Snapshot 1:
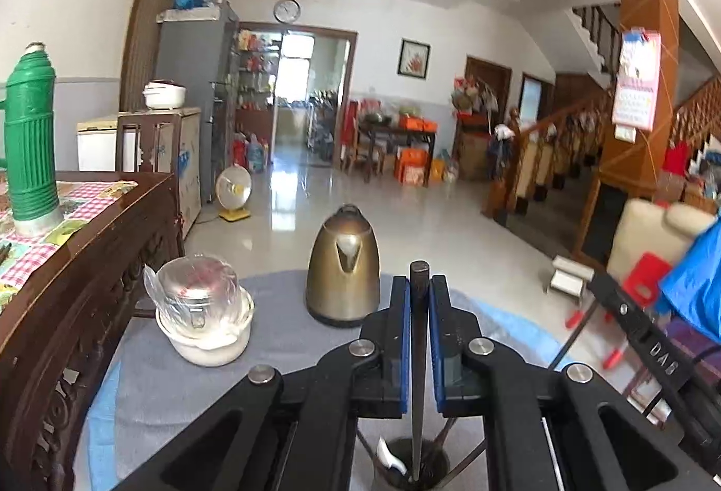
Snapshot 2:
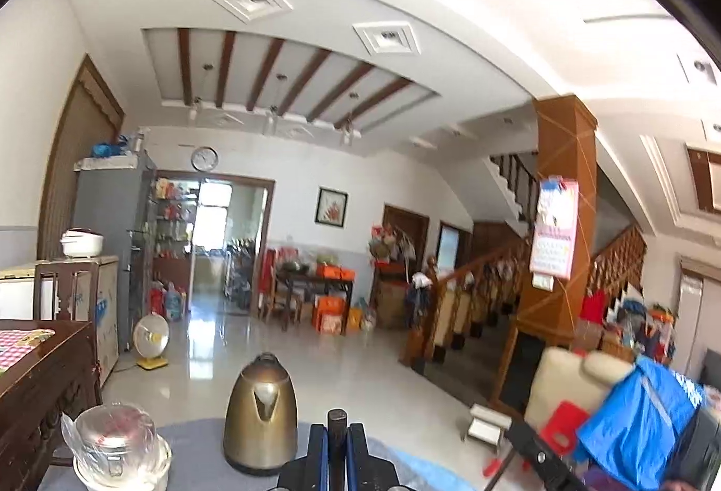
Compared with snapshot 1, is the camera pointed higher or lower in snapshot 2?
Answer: higher
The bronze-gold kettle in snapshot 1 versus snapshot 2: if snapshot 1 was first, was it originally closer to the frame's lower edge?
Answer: no
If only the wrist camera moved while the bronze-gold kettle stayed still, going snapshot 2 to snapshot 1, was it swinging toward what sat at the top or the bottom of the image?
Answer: the bottom
